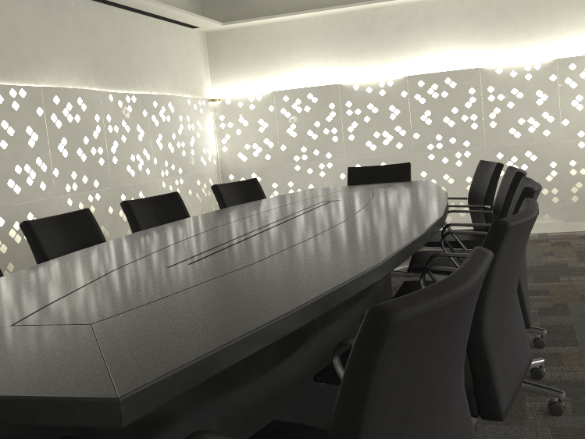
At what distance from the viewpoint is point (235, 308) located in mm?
1322

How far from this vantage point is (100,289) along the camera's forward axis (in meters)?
1.66

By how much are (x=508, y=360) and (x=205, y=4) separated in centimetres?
545

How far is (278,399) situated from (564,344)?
5.38ft

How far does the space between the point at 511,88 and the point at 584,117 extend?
2.01ft

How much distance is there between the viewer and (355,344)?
85cm

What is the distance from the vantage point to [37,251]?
264 centimetres

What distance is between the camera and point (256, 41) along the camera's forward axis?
6265mm

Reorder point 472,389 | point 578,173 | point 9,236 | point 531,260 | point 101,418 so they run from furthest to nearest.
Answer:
point 578,173 → point 531,260 → point 9,236 → point 472,389 → point 101,418

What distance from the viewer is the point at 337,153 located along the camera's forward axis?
19.8ft

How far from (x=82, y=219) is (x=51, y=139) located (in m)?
1.39

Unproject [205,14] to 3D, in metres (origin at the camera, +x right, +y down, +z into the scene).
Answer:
(-0.80, -1.89, 6.38)

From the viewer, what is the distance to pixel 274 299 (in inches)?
53.8

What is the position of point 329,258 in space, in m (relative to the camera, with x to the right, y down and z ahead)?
(0.10, 0.10, 1.77)

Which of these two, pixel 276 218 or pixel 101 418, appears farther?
pixel 276 218

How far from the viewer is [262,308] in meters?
1.31

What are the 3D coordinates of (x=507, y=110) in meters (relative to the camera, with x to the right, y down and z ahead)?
(1.74, -0.88, 5.54)

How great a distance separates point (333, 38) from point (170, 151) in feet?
5.79

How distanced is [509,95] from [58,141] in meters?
3.47

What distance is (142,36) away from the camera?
5321 millimetres

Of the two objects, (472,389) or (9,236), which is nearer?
(472,389)

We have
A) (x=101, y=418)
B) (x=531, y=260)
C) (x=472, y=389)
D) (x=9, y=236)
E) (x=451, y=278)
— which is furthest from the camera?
(x=531, y=260)

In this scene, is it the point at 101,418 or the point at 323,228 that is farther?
the point at 323,228
